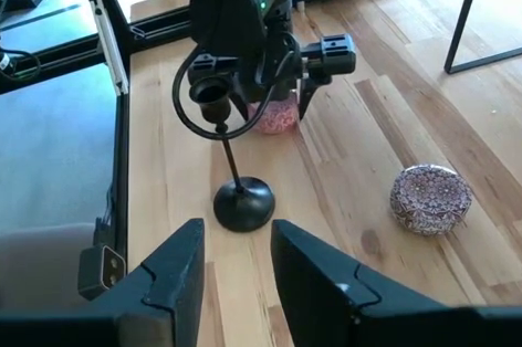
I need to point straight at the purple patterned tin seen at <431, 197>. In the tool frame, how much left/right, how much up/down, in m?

0.187 meters to the right, then 0.078 meters down.

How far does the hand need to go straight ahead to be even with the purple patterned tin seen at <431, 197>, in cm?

About 19.2 centimeters.

